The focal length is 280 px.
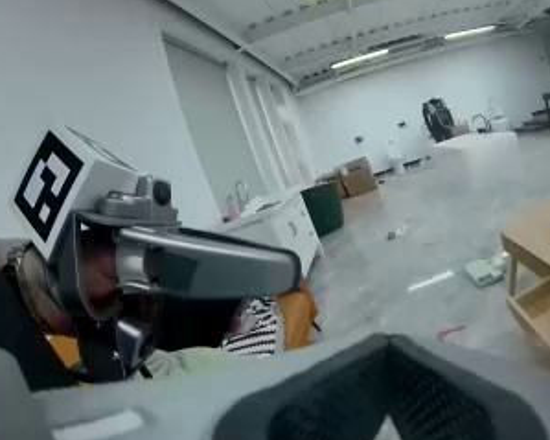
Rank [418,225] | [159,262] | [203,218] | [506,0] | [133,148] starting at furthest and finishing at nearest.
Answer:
[506,0] → [418,225] → [203,218] → [133,148] → [159,262]

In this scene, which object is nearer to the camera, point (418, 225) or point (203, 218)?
point (203, 218)

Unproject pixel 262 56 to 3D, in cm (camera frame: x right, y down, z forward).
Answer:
(-35.5, -257.5, 422.2)

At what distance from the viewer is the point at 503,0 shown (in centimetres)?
306.1

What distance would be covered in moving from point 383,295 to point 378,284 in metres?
0.174

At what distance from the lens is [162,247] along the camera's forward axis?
0.162 metres

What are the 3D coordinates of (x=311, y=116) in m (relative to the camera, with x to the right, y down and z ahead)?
(0.637, -2.021, 5.320)

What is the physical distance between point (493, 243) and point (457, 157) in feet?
5.687

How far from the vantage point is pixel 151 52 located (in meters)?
1.977

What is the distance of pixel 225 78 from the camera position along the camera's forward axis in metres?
3.480

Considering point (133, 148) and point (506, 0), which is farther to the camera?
point (506, 0)

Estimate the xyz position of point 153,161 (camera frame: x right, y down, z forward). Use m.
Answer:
(-0.785, -0.355, 1.843)

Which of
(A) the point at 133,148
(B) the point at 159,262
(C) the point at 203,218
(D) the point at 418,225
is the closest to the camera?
(B) the point at 159,262

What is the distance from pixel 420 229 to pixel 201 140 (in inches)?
88.88

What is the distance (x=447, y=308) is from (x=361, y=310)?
59.7cm

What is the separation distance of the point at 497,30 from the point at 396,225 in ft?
15.832

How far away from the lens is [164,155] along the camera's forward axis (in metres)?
1.947

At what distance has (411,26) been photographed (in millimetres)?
4026

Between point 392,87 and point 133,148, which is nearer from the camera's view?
point 133,148

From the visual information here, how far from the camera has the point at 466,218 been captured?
222.1cm

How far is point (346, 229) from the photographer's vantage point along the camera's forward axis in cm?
351.5

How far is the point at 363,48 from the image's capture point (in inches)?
176.41

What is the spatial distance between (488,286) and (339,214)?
2.394 metres
